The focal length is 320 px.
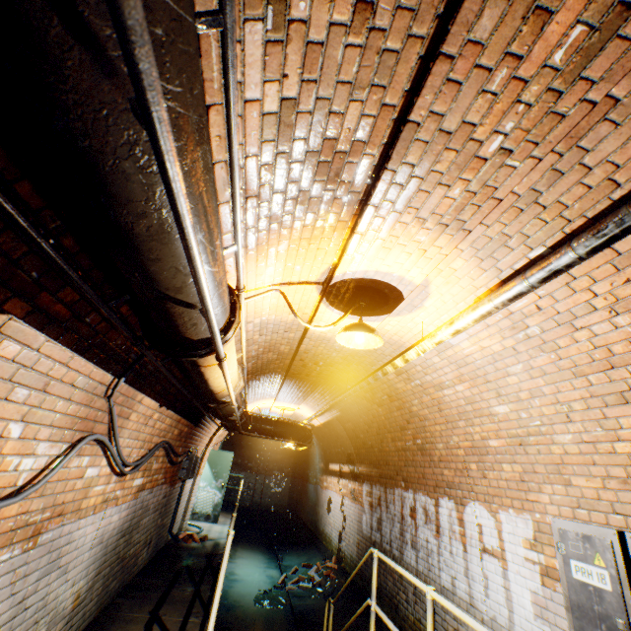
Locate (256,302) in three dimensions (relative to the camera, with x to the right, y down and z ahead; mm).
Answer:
(-661, -150, 3555)

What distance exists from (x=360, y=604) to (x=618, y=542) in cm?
659

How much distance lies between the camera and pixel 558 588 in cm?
301

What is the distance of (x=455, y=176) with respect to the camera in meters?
1.95

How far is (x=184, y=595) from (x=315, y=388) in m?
4.31

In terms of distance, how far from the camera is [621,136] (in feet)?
5.41

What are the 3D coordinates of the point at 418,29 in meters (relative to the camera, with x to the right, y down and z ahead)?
(0.46, -1.28, 1.41)

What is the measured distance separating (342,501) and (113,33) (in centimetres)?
1116

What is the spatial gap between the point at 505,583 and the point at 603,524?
1.57m

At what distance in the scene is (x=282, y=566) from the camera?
988cm

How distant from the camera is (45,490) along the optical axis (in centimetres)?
231

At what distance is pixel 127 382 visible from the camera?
2.91m

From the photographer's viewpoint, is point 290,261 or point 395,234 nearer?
point 395,234

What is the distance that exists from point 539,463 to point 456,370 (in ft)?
4.03

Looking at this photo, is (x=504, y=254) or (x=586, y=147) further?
(x=504, y=254)

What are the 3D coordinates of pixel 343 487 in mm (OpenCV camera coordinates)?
(886, 5423, 9945)

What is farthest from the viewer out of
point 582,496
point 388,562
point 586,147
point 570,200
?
point 388,562

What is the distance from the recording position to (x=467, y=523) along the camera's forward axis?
14.2 feet

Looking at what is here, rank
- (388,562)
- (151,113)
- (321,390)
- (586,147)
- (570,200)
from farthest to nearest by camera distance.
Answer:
(321,390) > (388,562) > (570,200) > (586,147) > (151,113)

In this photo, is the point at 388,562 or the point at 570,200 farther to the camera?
the point at 388,562

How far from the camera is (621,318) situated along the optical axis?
2268mm

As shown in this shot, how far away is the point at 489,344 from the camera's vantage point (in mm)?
3324

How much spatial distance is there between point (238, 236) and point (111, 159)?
91 centimetres
